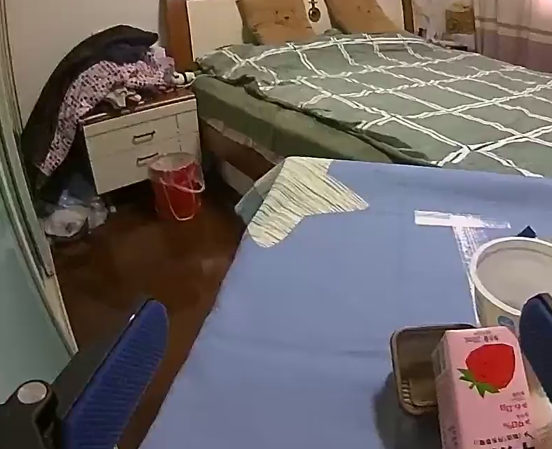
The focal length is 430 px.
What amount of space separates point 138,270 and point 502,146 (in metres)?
1.504

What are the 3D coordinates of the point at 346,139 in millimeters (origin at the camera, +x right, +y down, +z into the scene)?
(234, -285, 1408)

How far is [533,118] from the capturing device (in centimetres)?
144.0

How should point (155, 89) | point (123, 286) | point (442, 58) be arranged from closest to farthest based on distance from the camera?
1. point (123, 286)
2. point (155, 89)
3. point (442, 58)

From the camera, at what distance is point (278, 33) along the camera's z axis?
94.91 inches

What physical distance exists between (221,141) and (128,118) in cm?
48.3

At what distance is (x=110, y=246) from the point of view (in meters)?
1.973

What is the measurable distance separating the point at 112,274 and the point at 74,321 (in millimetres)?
303

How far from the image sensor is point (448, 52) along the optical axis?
2.657 m

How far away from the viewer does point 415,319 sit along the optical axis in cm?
38.5

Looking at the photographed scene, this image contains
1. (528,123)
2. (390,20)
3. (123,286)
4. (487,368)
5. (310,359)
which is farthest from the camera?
(390,20)

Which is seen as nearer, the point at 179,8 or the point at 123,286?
the point at 123,286

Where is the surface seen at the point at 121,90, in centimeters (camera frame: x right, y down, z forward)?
(-77.5, -63.0, 195.0)

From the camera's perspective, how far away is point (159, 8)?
7.304ft

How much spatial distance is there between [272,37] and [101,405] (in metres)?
2.574

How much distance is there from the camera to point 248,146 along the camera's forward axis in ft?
6.204

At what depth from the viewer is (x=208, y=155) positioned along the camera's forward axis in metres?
2.289

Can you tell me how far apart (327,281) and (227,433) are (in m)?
0.194

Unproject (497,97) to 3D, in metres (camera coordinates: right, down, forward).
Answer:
(1.007, -0.576, 1.724)

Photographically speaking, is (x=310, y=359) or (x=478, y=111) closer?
(x=310, y=359)

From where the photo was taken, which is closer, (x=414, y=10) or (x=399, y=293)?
(x=399, y=293)

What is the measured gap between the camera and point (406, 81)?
1942 millimetres

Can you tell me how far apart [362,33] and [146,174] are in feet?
5.659
